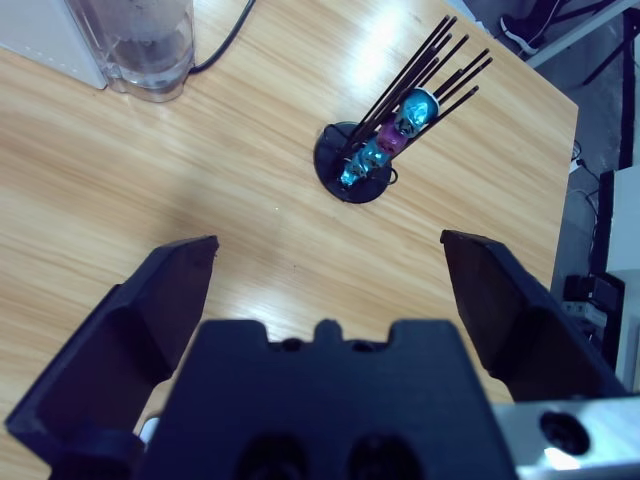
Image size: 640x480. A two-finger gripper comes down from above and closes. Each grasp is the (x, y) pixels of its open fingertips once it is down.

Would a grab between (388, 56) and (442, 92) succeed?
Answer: Yes

